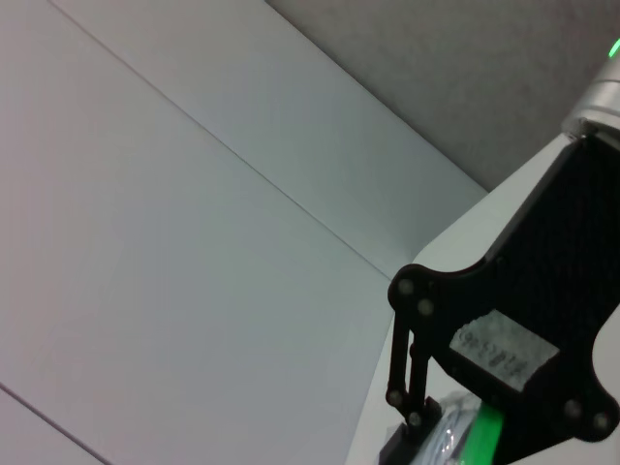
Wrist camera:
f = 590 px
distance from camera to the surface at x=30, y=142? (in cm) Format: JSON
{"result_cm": 52.9}
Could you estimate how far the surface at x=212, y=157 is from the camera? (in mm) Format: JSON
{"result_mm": 635}
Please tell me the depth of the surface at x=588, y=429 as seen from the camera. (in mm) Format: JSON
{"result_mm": 170}
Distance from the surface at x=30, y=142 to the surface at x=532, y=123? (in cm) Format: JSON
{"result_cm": 59.6}
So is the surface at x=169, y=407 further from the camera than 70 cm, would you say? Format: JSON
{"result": false}
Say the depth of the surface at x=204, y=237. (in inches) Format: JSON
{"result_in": 22.8}
